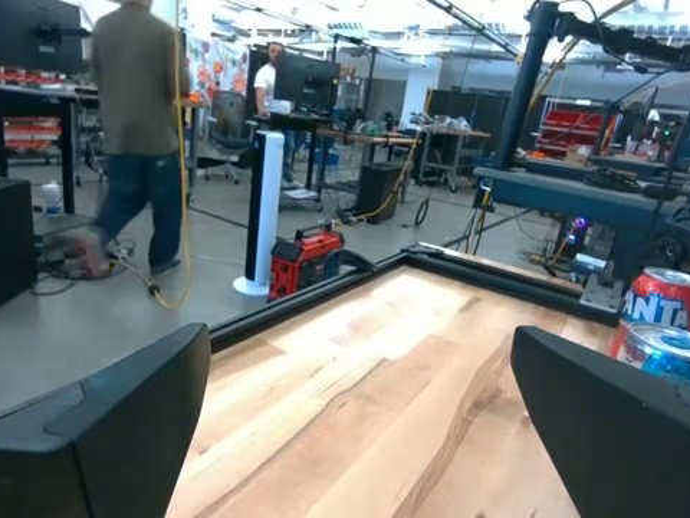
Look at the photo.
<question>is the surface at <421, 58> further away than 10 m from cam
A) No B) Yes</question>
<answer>A</answer>
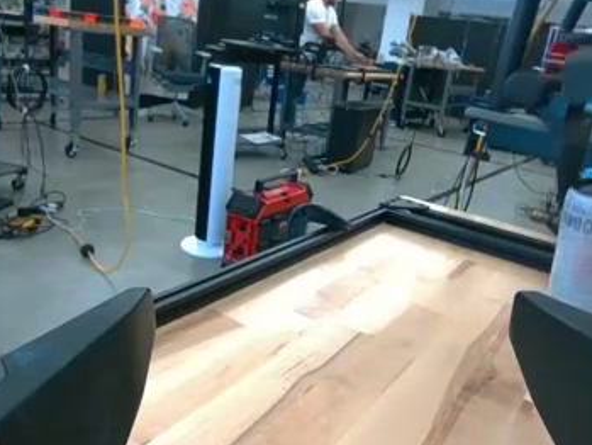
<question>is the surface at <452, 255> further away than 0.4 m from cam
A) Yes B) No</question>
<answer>A</answer>
